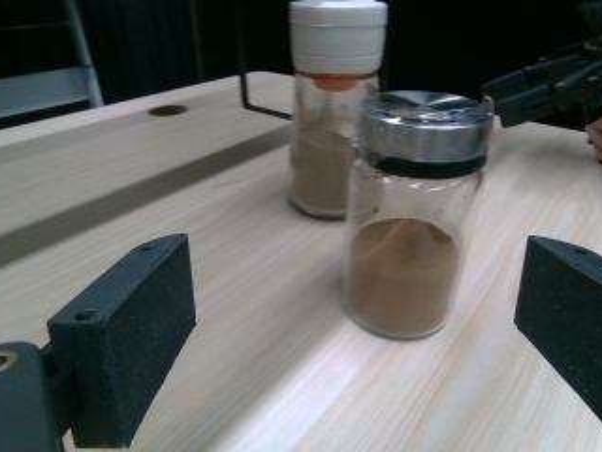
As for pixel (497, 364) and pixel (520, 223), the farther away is pixel (520, 223).
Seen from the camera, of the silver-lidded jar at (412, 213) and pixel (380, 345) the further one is pixel (380, 345).
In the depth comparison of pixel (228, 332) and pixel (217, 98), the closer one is pixel (228, 332).
